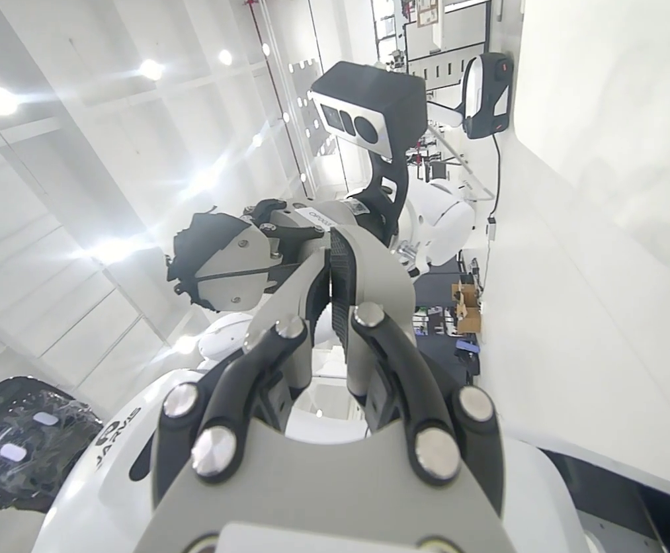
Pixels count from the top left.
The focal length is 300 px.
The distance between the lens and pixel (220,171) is 518 cm.
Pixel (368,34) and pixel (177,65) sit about 362 cm from each other.
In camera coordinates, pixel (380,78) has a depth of 14 cm.
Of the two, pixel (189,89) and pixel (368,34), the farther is pixel (368,34).
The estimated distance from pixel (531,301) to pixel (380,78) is 275 cm.
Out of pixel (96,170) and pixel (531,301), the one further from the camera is pixel (96,170).
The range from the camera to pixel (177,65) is 426 cm.
